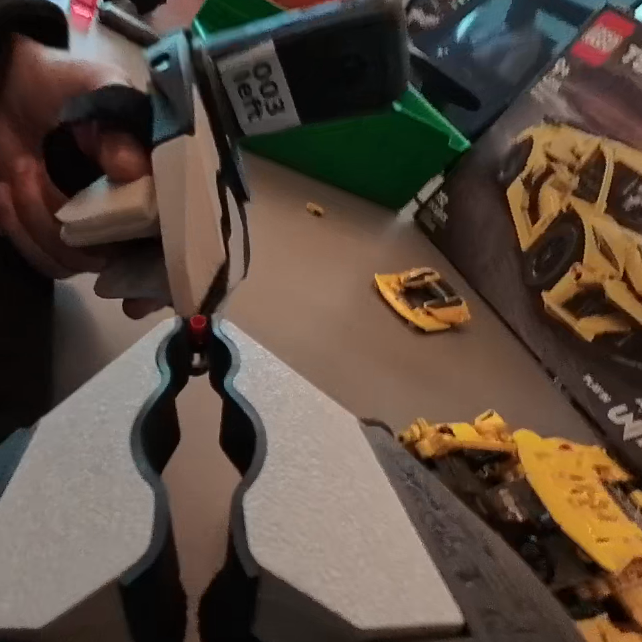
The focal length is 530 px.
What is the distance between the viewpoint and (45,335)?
21.9cm

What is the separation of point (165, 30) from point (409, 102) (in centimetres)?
34.5

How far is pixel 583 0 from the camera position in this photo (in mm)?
1296

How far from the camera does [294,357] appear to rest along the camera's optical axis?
0.35 m

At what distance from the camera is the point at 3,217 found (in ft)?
0.73

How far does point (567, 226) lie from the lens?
0.61 meters

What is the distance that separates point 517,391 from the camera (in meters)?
0.52

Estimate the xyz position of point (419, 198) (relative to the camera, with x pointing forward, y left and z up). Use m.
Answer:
(0.836, -0.125, 0.166)

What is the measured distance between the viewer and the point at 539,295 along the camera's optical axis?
2.021 ft

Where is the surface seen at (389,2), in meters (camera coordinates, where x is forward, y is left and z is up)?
(0.242, -0.022, 0.125)

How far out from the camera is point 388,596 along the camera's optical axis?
0.07 m

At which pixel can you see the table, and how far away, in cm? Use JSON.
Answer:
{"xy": [314, 297], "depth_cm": 43.0}
